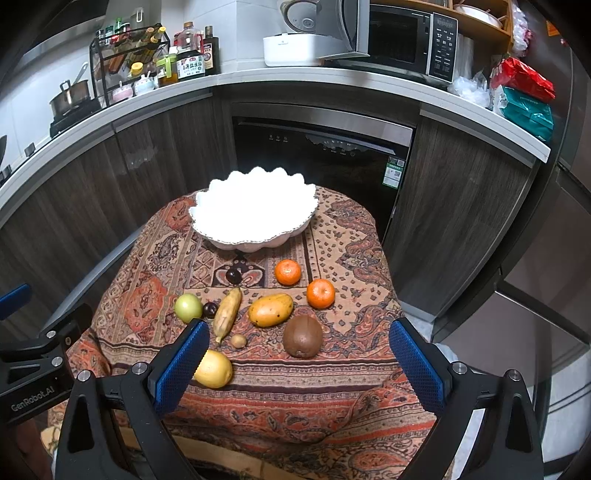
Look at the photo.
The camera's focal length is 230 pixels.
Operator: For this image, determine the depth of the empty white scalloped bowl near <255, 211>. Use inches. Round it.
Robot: About 21 in
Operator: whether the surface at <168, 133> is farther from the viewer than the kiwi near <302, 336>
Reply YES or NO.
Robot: YES
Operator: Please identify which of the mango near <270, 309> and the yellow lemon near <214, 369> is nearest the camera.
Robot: The yellow lemon
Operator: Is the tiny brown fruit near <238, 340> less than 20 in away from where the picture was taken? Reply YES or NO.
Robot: YES
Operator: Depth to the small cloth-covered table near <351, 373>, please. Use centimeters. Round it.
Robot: About 29 cm
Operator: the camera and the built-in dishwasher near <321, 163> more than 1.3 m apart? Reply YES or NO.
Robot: NO
